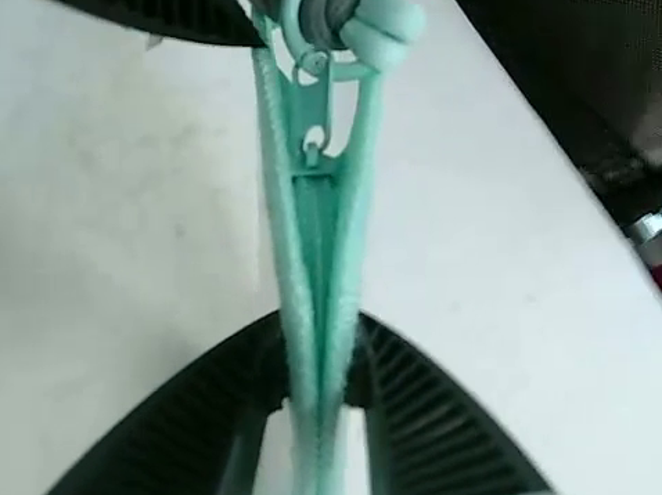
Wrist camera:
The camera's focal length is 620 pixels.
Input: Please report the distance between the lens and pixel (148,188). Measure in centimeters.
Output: 31.7
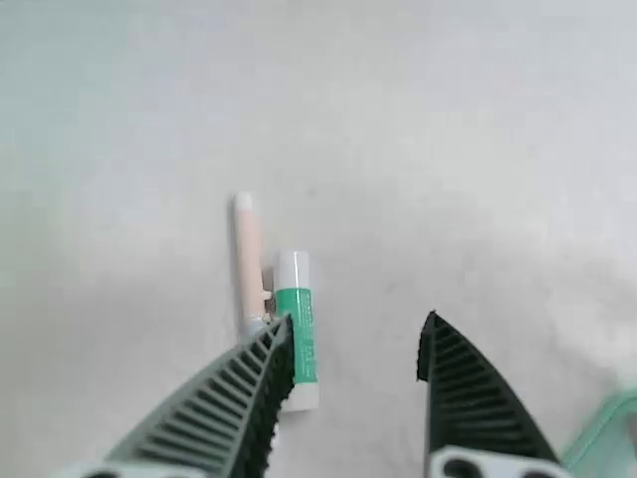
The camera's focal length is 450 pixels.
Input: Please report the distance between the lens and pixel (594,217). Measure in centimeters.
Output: 26.8
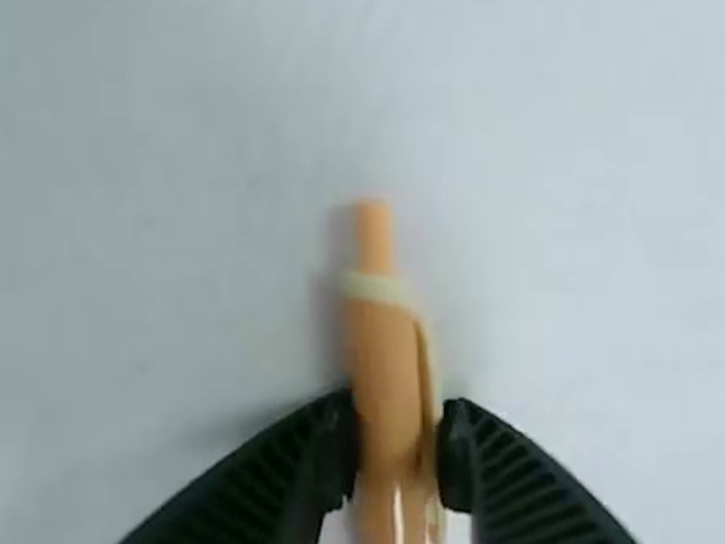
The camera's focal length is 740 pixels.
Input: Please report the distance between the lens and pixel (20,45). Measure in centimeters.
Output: 12.3
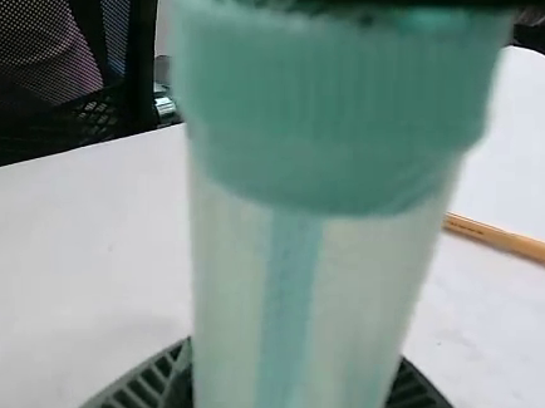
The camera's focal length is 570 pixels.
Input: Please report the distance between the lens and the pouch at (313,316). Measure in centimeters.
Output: 8.2
